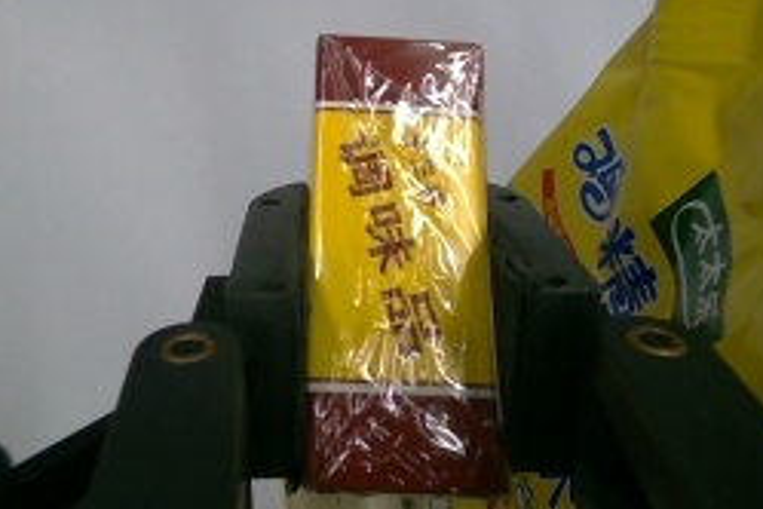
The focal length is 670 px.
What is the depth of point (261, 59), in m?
0.31
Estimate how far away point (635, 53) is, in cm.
15.0
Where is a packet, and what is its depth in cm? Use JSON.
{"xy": [402, 326], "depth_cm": 8.8}
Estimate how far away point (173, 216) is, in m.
0.29
